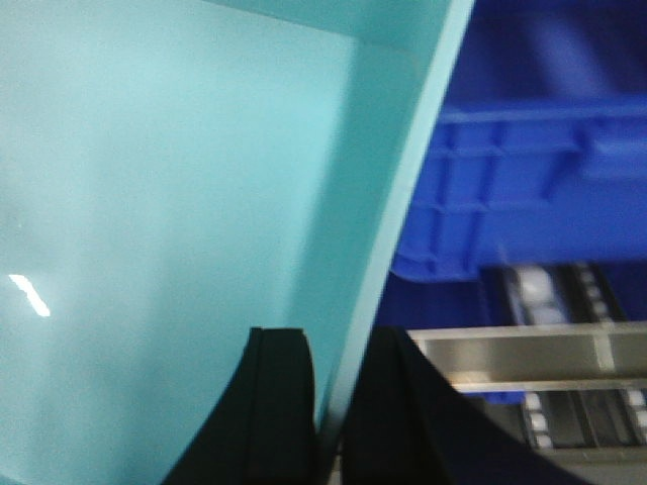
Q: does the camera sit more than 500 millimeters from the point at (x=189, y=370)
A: no
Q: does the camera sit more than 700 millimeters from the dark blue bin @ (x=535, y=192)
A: no
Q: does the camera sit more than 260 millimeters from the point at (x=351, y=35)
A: no
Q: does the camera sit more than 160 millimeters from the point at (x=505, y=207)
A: yes
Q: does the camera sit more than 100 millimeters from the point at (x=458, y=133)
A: yes
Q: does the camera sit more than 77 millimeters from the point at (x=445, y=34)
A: yes
